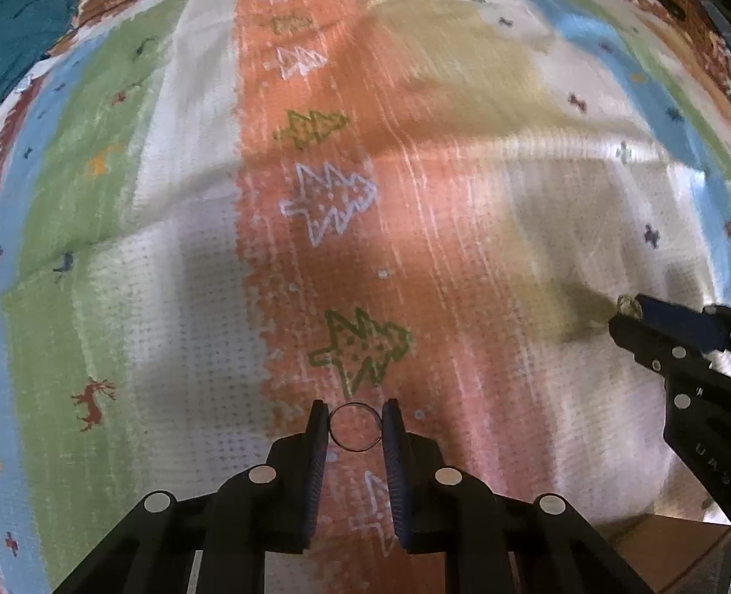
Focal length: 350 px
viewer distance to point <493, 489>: 0.122 m
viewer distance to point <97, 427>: 0.122 m
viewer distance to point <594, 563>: 0.040 m
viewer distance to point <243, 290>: 0.143 m
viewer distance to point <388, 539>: 0.113 m
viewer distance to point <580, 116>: 0.181 m
